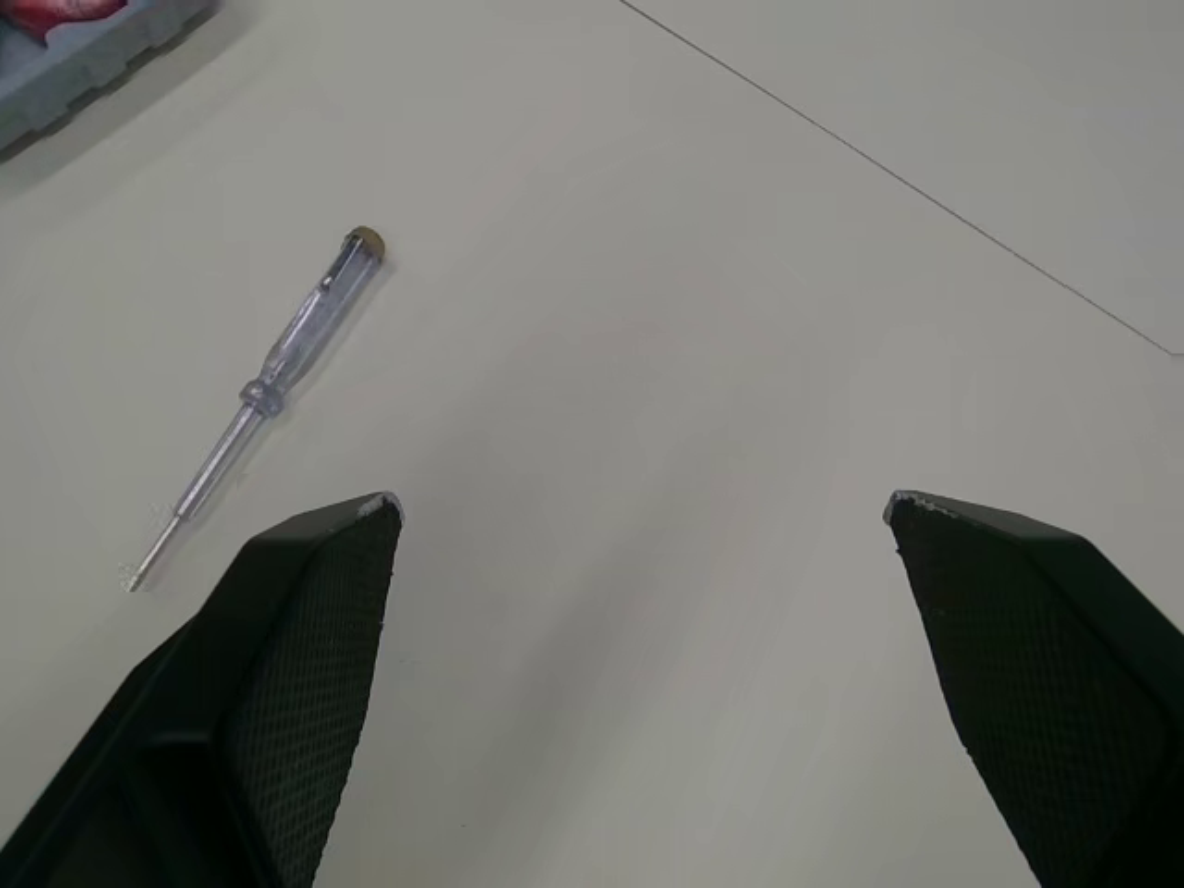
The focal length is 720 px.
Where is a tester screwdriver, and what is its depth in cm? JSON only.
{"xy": [258, 400], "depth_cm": 22.0}
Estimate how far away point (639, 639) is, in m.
0.215
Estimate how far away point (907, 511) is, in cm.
9.8
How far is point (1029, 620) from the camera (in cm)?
7.1
